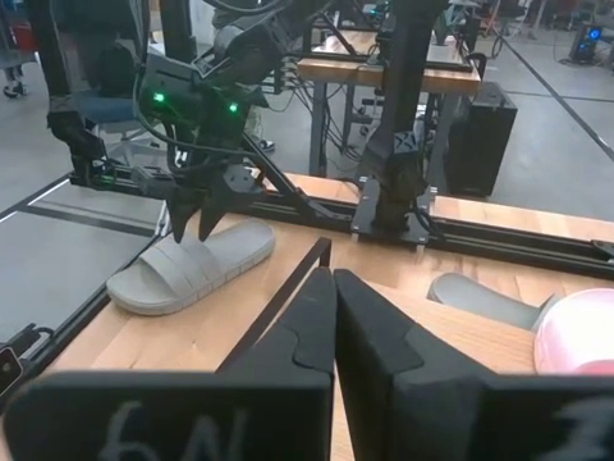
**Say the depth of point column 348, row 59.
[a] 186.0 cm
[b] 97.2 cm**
[a]

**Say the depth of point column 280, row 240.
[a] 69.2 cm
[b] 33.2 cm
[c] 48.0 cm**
[a]

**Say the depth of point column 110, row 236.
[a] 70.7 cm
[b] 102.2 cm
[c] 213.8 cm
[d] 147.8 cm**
[c]

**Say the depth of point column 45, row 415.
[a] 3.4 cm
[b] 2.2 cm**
[a]

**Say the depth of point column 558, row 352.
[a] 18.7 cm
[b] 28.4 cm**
[b]

